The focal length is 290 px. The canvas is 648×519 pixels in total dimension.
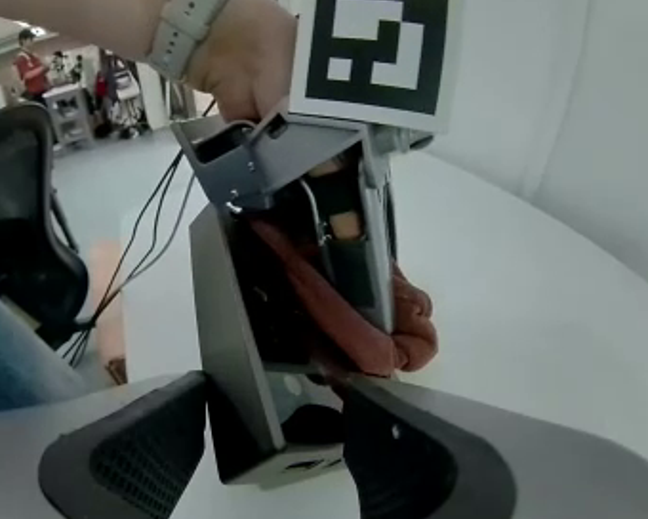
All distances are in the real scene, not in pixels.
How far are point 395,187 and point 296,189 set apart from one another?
13.85 inches

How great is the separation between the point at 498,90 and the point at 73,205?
2445 mm

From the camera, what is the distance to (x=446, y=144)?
1.880 ft

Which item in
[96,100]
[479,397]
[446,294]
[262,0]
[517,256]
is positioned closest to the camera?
[262,0]

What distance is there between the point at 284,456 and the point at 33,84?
13.708 feet

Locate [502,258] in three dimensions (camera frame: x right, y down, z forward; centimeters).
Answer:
(22.6, 0.1, 34.9)

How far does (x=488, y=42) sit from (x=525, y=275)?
1.352 feet

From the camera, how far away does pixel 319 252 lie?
15.0cm

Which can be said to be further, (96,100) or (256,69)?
(96,100)

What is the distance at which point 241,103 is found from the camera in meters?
0.142

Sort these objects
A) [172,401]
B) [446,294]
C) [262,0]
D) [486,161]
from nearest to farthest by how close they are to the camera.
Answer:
[172,401], [262,0], [446,294], [486,161]

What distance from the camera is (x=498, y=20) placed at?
0.382 metres

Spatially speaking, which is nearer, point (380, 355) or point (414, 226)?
point (380, 355)

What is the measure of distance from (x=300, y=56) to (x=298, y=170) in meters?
0.047

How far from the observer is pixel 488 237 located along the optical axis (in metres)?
0.381

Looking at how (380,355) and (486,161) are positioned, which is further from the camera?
(486,161)

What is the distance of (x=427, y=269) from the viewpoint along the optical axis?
12.84 inches

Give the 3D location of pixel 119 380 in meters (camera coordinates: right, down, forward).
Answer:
(-0.386, 0.246, 0.453)

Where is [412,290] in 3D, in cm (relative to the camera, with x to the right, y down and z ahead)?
(5.5, 1.9, 17.8)

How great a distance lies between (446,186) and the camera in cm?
49.0

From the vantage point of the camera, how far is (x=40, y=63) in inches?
73.04

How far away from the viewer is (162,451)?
78 millimetres

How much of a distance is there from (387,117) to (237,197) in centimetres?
9.9
